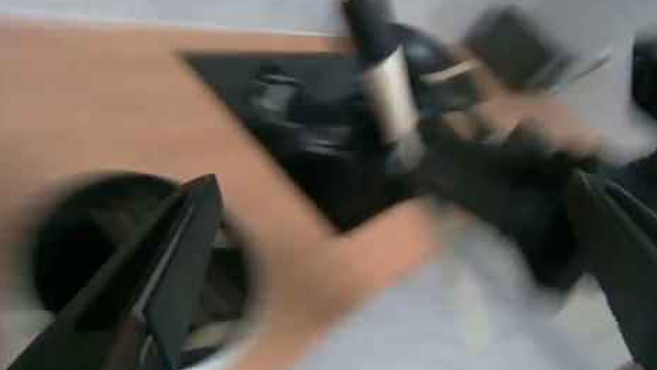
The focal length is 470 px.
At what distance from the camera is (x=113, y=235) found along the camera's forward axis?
10.81 inches

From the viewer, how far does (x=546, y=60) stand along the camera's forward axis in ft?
4.648

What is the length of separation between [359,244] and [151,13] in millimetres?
518

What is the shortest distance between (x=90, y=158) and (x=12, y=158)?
0.249 feet

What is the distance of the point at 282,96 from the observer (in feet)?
2.907

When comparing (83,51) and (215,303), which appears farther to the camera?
(83,51)

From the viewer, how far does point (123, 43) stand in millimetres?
726

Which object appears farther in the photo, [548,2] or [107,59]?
[548,2]

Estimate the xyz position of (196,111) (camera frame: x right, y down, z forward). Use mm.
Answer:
(-198, -110, 720)

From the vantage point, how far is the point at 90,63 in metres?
0.659

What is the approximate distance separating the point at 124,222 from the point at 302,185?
47.1cm

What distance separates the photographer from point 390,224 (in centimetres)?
82.3

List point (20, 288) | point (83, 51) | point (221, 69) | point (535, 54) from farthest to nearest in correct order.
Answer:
point (535, 54), point (221, 69), point (83, 51), point (20, 288)

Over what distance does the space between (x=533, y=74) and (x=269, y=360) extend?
1293 millimetres

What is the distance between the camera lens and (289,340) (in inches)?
21.45

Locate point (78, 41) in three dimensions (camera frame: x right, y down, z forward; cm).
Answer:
(-34.7, -19.9, 67.4)

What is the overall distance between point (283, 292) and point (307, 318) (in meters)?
0.045

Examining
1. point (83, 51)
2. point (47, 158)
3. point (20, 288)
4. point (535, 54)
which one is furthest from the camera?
point (535, 54)

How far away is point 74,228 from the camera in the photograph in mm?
265

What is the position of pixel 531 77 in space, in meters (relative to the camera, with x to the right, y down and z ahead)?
(0.651, -0.345, 1.451)

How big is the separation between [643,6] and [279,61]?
3.977ft

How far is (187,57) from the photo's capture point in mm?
793
